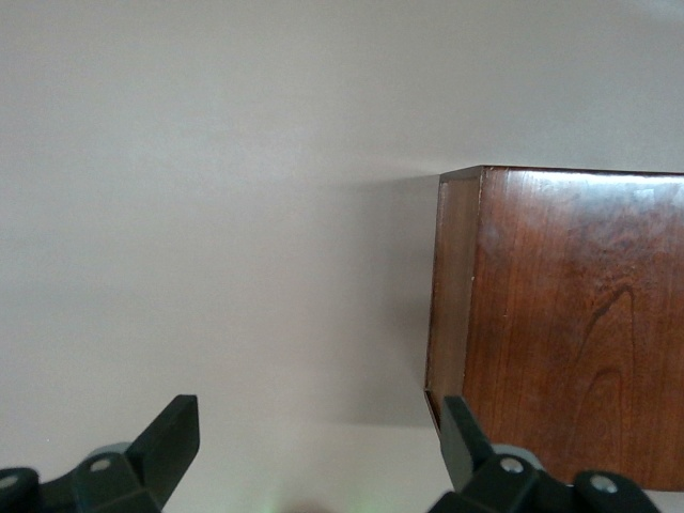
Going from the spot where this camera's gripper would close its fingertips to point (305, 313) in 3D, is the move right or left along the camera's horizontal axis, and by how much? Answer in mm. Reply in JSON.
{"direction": "left", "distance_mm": 53}

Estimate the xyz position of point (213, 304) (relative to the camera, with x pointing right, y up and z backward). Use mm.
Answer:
(-210, -68, -659)

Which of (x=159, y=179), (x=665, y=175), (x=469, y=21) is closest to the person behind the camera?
(x=665, y=175)

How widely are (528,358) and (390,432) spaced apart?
327 millimetres

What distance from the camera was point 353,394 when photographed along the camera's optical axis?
673 mm

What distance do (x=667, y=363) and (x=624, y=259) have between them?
124mm

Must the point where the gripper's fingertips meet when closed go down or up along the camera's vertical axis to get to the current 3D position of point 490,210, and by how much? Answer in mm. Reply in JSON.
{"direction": "up", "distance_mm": 113}

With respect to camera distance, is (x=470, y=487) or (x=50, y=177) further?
(x=50, y=177)

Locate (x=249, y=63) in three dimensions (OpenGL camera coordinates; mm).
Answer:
(-139, 287, -599)

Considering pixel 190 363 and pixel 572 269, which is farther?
pixel 190 363

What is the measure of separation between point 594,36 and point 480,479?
68.0 cm

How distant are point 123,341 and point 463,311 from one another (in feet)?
1.79

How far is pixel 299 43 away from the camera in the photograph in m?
0.59

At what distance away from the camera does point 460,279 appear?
472mm

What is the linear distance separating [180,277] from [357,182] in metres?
0.32

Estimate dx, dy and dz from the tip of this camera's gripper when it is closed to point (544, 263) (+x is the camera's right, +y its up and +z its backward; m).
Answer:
(0.212, 0.060, -0.254)

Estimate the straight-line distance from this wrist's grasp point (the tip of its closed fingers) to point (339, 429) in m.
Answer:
0.56

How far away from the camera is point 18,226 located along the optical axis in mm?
648

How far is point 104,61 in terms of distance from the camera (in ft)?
1.99

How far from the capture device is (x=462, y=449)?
120 mm

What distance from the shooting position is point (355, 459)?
69.1cm

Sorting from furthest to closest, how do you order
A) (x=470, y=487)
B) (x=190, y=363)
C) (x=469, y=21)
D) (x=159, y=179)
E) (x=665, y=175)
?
(x=190, y=363) → (x=159, y=179) → (x=469, y=21) → (x=665, y=175) → (x=470, y=487)

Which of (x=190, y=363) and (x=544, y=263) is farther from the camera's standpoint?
(x=190, y=363)

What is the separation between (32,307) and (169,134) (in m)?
0.36

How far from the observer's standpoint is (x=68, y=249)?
0.65 meters

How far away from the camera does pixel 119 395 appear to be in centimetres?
68.9

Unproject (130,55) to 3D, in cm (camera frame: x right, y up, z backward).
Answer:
(-31.5, 30.3, -60.2)
